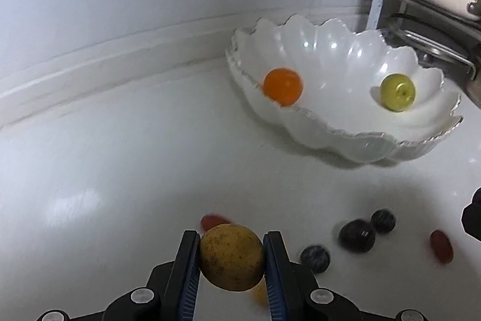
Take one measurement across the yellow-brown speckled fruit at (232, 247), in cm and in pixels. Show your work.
Physical size ~ 2.5 cm
Edges: (232, 223), (232, 291)
Size in the image = 291 - 223 = 68 px
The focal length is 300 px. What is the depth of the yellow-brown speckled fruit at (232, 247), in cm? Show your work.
Depth = focal length * physical size / size in the image = 300 * 2.5 / 68 = 11.0 cm
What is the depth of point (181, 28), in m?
0.391
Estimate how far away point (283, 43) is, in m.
0.390
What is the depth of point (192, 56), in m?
0.416
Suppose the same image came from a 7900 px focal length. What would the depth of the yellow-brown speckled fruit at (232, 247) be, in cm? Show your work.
Depth = focal length * physical size / size in the image = 7900 * 2.5 / 68 = 290.4 cm
